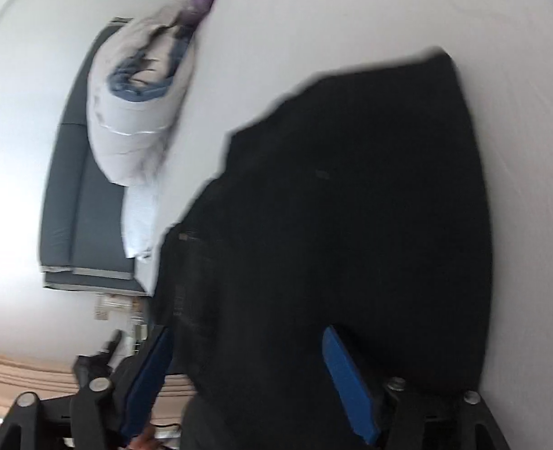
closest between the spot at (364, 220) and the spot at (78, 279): the spot at (364, 220)
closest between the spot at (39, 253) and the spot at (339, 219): the spot at (339, 219)
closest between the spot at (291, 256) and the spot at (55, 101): the spot at (291, 256)
